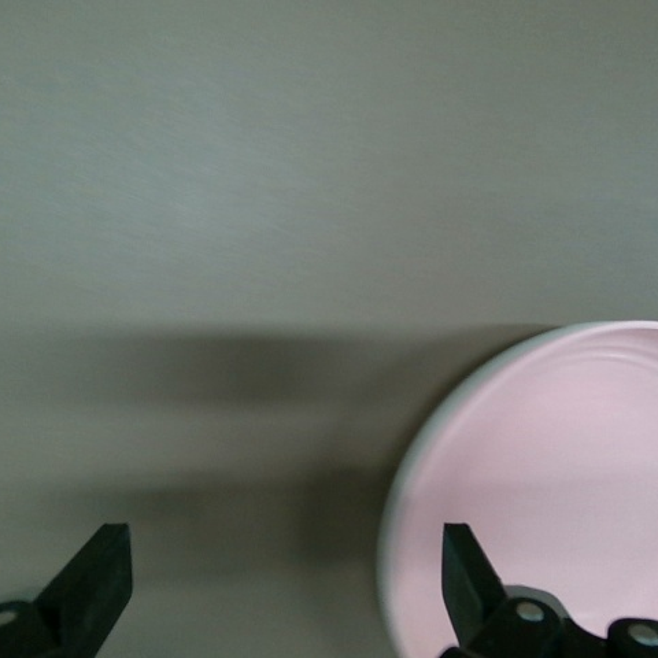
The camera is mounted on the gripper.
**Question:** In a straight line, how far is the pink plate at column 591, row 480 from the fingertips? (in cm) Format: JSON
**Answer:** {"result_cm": 15.9}

